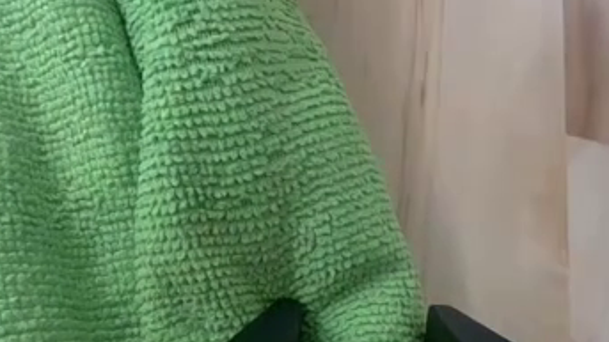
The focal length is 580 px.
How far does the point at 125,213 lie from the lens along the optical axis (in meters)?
0.10

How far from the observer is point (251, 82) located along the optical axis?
0.10 m

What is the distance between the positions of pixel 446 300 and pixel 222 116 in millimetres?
60

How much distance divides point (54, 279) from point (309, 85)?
0.184 ft

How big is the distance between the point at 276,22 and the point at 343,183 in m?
0.03

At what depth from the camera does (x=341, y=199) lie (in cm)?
10.2

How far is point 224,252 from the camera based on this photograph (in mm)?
97

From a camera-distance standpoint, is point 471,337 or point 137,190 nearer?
point 471,337

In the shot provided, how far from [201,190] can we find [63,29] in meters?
0.04

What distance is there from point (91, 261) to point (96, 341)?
0.01 metres

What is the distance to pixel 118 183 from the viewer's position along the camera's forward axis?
0.348 feet

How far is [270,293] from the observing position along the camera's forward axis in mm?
99

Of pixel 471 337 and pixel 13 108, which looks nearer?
pixel 471 337

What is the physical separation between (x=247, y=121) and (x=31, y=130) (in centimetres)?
4.1

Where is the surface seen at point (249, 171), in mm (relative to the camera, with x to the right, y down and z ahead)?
(-9, 0, 99)

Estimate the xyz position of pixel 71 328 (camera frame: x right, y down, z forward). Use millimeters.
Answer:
(-39, 26, 94)

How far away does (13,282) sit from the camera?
0.302ft

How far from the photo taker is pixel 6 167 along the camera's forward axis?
0.10 m

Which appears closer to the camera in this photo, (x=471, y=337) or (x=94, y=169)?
(x=471, y=337)

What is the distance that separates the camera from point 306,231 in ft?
0.33

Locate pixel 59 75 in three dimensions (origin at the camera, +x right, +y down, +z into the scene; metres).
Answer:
(-0.046, -0.018, 0.111)
